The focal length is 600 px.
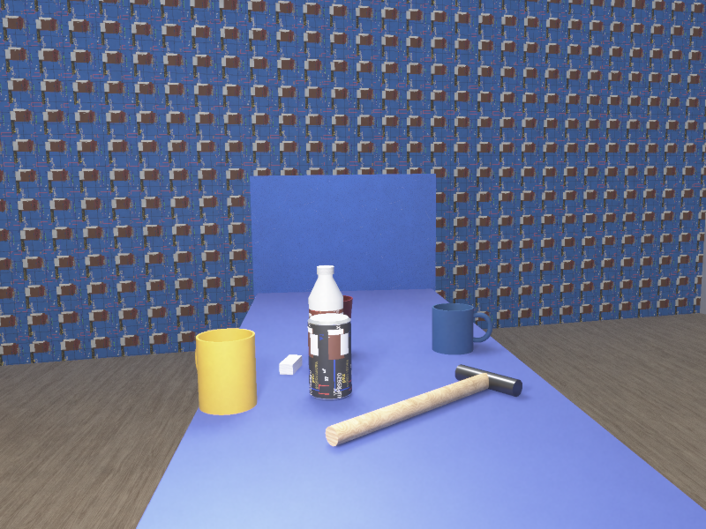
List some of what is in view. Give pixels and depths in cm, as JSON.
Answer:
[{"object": "block", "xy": [290, 364], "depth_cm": 102.1}, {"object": "mug", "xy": [456, 328], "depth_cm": 112.7}, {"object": "hammer", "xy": [424, 403], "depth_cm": 82.8}]

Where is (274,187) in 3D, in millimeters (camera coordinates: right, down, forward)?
(-238, -235, 1814)

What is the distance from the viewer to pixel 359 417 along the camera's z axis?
0.762 m

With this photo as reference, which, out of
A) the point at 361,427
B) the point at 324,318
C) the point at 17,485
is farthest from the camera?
the point at 17,485

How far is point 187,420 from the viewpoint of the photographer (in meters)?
2.510

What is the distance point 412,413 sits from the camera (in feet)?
2.664

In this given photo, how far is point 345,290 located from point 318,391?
98.1cm

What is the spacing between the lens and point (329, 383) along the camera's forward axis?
887 millimetres

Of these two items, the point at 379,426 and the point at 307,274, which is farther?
the point at 307,274

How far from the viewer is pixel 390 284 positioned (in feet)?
6.157

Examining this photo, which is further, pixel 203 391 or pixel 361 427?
pixel 203 391

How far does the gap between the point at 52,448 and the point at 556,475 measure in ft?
7.041

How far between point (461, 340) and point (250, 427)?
485mm

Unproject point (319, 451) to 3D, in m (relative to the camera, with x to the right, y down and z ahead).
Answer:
(-0.040, 0.227, 0.722)

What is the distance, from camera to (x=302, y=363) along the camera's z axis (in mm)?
1091

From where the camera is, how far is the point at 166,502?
2.000 ft

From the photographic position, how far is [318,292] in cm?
103.0

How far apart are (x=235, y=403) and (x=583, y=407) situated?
2.140 metres
